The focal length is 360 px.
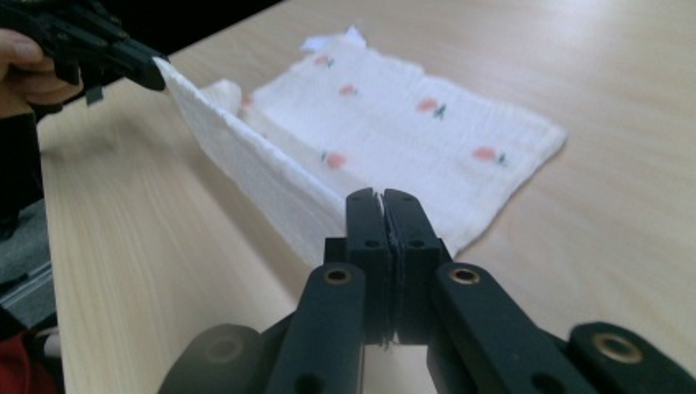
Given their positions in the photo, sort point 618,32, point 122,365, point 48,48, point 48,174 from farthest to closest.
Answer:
point 48,174, point 618,32, point 48,48, point 122,365

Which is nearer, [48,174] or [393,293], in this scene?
[393,293]

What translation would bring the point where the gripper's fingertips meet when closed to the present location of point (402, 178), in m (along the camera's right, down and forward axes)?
(0.030, -0.020, 0.140)

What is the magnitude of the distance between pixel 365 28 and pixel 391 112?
0.588 ft

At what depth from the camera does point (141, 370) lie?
7.65 inches

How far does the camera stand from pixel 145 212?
285mm

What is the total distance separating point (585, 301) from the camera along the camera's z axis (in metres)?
0.174

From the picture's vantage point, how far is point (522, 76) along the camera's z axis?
11.96 inches

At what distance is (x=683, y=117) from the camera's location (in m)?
0.239

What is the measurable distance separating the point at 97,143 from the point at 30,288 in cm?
112.4

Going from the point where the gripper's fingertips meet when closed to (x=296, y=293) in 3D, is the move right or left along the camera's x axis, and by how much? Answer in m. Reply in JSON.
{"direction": "left", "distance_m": 0.039}

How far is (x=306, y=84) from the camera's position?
36.7cm

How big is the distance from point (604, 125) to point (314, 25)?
36.0 centimetres

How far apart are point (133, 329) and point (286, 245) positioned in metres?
0.103

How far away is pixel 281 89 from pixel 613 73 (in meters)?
0.294

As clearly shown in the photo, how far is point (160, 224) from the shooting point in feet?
0.889

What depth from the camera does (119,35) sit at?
27.7 cm

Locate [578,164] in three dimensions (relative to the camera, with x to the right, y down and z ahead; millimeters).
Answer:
(150, -21, 230)

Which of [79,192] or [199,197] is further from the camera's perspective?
[79,192]

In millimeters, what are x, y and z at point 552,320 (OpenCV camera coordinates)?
(99, 60, 171)

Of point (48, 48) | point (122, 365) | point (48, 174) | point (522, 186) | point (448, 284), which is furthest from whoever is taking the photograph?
point (48, 174)

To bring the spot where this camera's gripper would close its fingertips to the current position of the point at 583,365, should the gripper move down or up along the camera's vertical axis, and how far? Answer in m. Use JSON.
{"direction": "down", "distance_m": 0.019}

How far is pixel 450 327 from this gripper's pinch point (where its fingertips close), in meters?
0.053

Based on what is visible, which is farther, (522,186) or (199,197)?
(199,197)

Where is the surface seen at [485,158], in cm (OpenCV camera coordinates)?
(9.7, -2.7, 25.0)

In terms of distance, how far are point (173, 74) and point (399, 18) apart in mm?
286

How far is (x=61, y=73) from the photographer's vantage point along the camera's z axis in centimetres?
27.9
